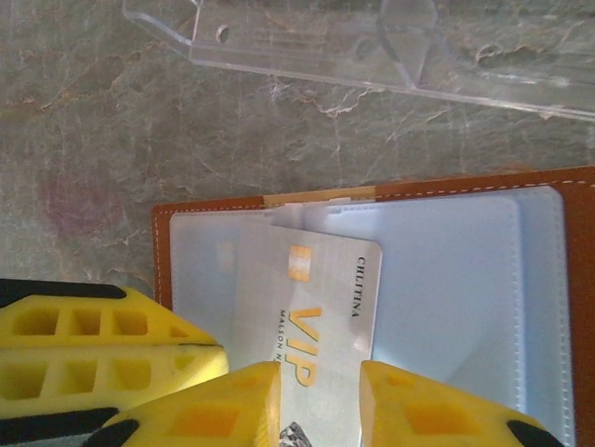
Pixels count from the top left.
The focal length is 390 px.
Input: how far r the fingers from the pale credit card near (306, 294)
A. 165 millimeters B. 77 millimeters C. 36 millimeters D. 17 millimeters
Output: C
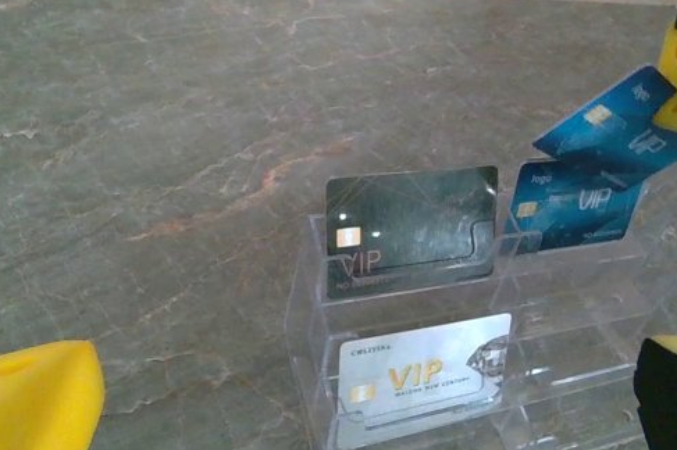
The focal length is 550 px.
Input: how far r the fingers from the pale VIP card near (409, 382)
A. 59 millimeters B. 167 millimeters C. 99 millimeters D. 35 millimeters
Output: B
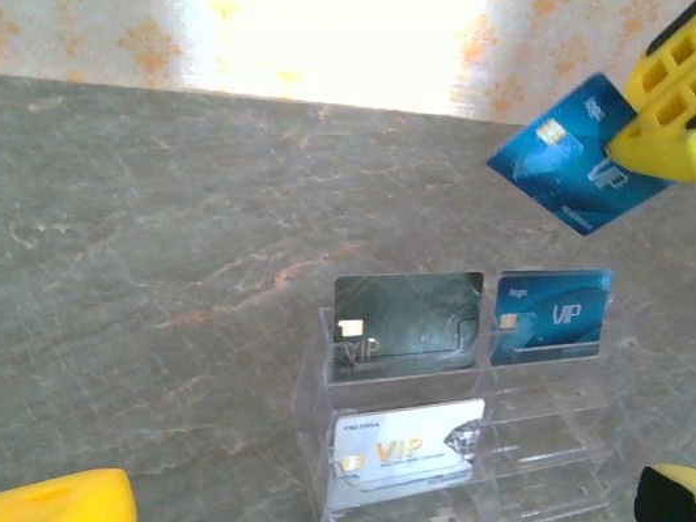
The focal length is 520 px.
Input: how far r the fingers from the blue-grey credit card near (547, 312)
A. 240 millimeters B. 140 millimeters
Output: A
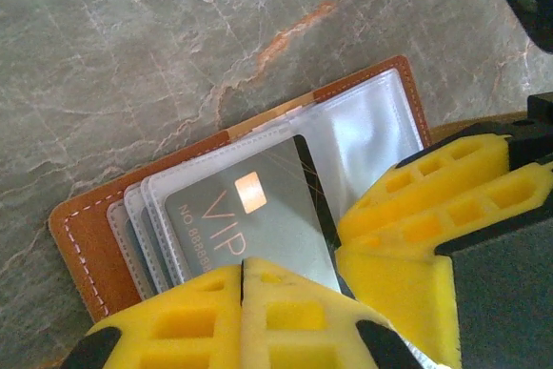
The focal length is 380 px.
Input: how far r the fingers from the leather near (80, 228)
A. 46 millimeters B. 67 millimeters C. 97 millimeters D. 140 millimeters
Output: A
